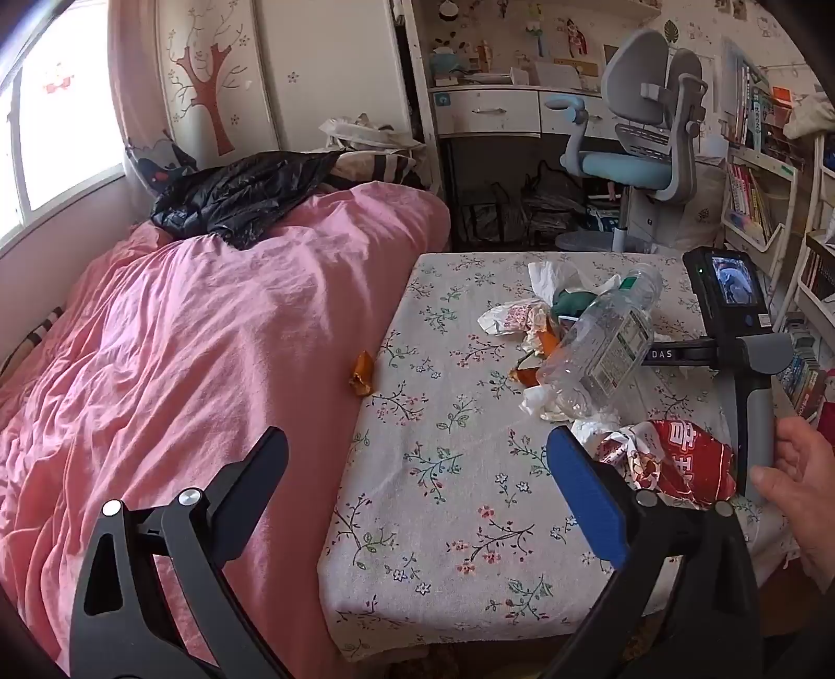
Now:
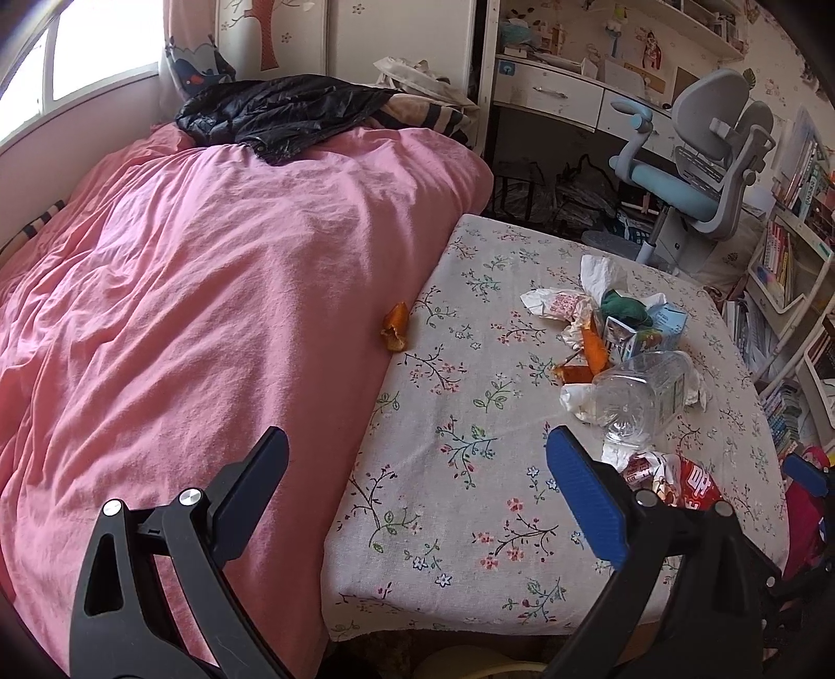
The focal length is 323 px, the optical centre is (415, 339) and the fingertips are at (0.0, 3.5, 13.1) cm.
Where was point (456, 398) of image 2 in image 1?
[420, 426]
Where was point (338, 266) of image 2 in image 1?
[301, 332]
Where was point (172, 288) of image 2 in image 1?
[167, 375]
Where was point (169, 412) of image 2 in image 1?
[178, 475]
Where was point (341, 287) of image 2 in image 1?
[305, 349]
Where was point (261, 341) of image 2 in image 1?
[243, 407]
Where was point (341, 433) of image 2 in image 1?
[321, 473]
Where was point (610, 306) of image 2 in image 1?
[559, 306]
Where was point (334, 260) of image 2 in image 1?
[297, 327]
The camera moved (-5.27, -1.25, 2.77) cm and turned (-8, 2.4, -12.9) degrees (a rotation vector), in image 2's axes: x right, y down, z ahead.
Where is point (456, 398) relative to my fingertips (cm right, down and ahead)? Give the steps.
Same point in image 1: (420, 426)
Lens distortion: small
Without the rotation = (420, 426) rotated by (8, -2.4, 12.9) degrees = (393, 377)
Disparity in x = 393 - 456 = -63 px
Pixels from centre = 393 - 415 = -22 px
Depth = (focal length * move right - pixels from centre * move ahead) / disparity = (323 * (-5.27) - (-22) * 2.77) / (-63) = (-1702.21 - (-60.94)) / (-63) = -1641.27 / (-63) = 26.1 cm
Right of the camera = (x - centre x) * depth / focal length = (456 - 415) * 26.1 / 323 = 3.3 cm
Down from the camera = (y - centre y) * depth / focal length = (398 - 339) * 26.1 / 323 = 4.8 cm
From the fingertips = (right, down, depth) - fingertips = (3.3, 4.8, 26.1) - (0.0, 3.5, 13.1) = (3.3, 1.3, 13.0) cm
Between the fingers? no
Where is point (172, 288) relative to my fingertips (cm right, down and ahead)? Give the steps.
Same point in image 1: (167, 375)
Lens distortion: too large to triangulate
Depth by eye ~ 22.2 cm
Right of the camera ~ -21.4 cm
Down from the camera ~ -4.6 cm
From the fingertips = (right, down, depth) - fingertips = (-21.4, -4.6, 22.2) - (0.0, 3.5, 13.1) = (-21.4, -8.1, 9.1) cm
Between the fingers? no
